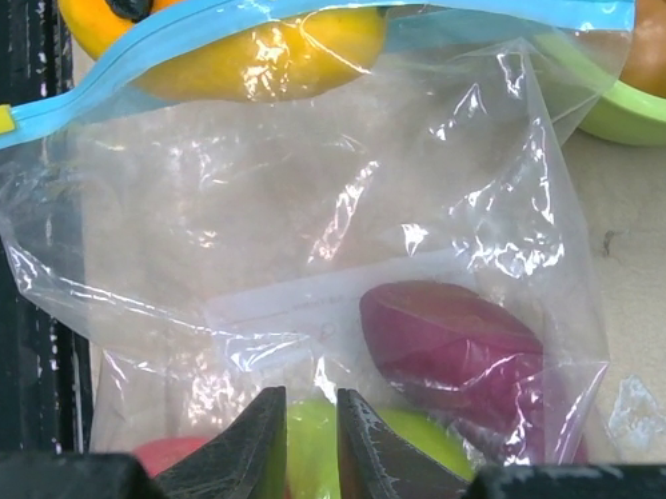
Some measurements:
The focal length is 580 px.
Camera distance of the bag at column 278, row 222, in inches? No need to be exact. ~11 inches
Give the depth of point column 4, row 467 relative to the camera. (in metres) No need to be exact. ~0.03 metres
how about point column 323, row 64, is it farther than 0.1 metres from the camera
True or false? True
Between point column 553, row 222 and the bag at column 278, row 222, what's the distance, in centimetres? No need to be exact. ~13 centimetres
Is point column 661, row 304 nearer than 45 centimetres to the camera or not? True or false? True
